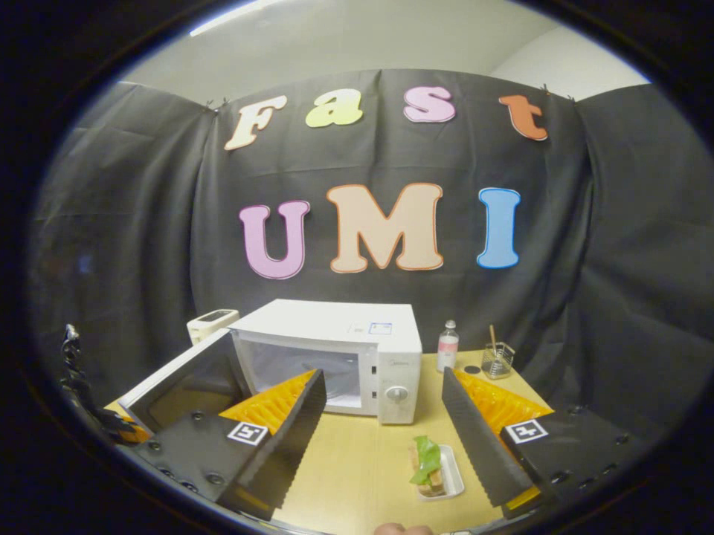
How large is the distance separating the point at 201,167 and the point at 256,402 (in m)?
1.202

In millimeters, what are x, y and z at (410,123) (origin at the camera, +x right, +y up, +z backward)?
(173, 595, -704)

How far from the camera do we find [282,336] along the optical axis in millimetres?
457

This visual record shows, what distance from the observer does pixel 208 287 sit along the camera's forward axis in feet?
2.985

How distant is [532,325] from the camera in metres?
0.744

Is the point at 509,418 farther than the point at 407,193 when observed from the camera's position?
No

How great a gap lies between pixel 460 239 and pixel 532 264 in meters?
0.308

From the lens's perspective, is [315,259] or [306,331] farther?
[315,259]

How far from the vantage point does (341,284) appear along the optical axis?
82.3cm

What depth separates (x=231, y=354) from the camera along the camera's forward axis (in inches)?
18.10

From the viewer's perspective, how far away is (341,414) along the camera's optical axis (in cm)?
49.5

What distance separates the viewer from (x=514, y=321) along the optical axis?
744 millimetres

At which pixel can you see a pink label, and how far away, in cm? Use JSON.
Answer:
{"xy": [448, 346], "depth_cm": 66.0}

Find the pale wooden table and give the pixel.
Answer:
(363, 475)

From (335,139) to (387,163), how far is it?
0.224 meters

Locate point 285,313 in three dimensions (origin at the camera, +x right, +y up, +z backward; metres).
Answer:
(-0.190, -0.135, -0.601)

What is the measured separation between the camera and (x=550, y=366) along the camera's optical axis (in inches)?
29.23

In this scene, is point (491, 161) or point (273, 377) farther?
point (491, 161)

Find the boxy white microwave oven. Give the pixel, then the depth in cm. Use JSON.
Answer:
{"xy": [347, 349], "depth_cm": 44.4}

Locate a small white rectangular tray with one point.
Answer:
(451,475)

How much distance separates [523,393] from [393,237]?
0.709 meters
